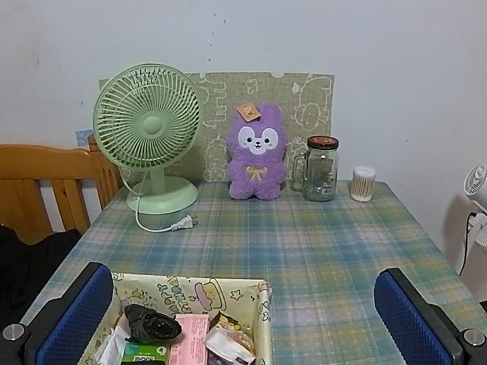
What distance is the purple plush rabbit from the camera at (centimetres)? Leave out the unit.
71
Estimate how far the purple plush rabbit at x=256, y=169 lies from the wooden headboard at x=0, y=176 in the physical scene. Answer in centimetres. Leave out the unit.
83
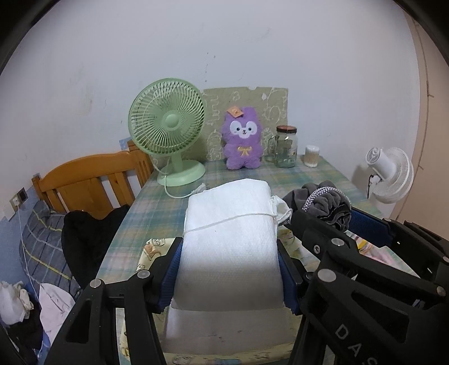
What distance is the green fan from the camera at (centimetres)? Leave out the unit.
38
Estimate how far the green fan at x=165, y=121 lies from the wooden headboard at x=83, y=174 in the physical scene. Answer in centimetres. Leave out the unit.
60
